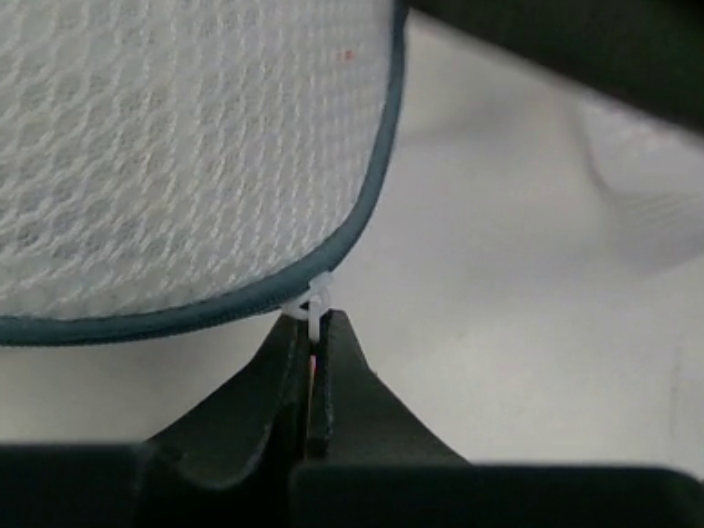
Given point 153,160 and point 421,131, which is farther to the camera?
point 421,131

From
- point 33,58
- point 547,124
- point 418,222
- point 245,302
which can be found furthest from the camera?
point 547,124

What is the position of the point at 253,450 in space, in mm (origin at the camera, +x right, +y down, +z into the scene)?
(-11, 20, 76)

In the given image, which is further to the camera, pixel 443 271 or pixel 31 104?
pixel 443 271

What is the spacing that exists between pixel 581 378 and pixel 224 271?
0.997 ft

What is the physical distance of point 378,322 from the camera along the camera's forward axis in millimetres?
304

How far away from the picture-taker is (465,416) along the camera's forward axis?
32.4 cm

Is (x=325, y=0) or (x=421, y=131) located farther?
(x=421, y=131)

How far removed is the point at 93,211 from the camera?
103 millimetres

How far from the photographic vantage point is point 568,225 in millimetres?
396

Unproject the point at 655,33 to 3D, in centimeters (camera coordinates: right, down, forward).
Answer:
(5.5, -4.1, 12.6)

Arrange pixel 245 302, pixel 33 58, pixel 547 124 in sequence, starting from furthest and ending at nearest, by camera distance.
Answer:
1. pixel 547 124
2. pixel 245 302
3. pixel 33 58

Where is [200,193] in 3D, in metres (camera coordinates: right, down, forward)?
(-0.024, -0.011, 0.112)

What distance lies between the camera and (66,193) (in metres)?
0.100

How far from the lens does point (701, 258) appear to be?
47.8 centimetres

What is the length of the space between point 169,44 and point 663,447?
395 mm

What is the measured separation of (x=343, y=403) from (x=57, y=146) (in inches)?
2.10

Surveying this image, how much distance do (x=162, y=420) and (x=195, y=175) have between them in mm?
153

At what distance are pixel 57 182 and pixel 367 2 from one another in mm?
66

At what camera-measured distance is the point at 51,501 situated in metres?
0.033

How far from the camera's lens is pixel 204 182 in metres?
0.112

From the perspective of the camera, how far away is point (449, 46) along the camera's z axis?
364mm

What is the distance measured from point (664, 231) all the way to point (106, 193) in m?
0.425
